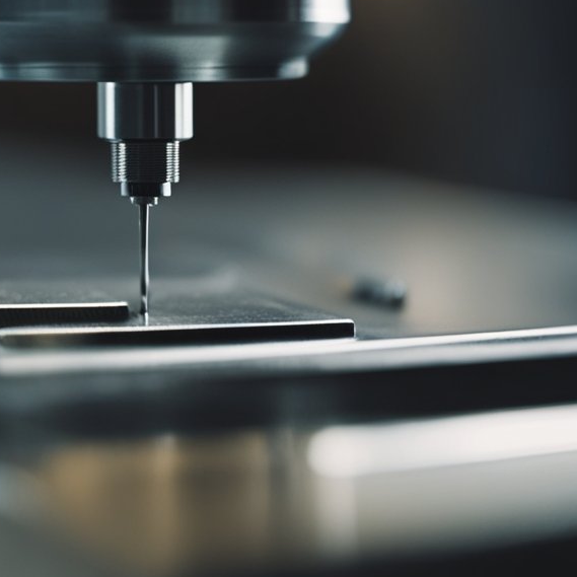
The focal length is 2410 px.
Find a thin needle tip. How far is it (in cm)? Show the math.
Position in the image: (144, 261)
Endpoints: (144, 204), (145, 319)
Size in the image = √((145 − 144)² + (319 − 204)²) = 115 px
Real size ≈ 1.5 cm
Depth = focal length × real size / size in the image = 2410 × 1.5 / 115 = 31.4 cm
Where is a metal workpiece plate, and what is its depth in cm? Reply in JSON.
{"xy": [193, 323], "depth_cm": 30.5}
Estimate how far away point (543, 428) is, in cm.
29.5
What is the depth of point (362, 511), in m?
0.271
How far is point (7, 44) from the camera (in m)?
0.300
